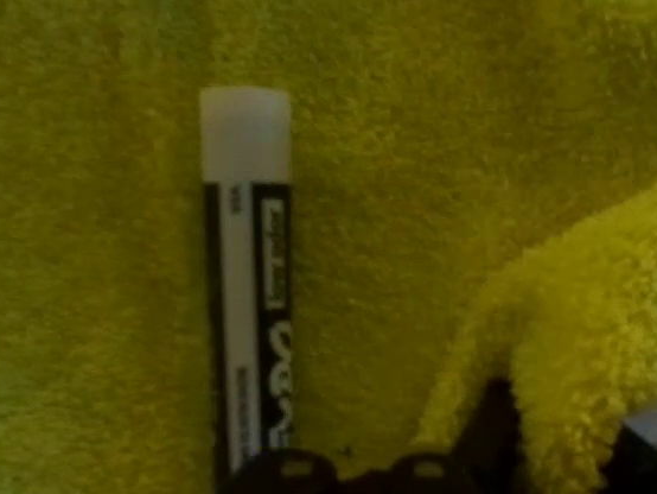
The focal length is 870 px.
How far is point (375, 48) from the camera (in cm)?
18.4
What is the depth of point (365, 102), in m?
0.185
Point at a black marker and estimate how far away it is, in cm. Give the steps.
Location: (247, 282)
Endpoints: (215, 285), (288, 284)
Apparent span = sqrt((288 - 215)^2 + (285 - 284)^2) = 73 px
Physical span: about 1.5 cm
Depth = focal length * physical span / apparent span = 870 * 1.5 / 73 = 17.9 cm
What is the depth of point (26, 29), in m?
0.189
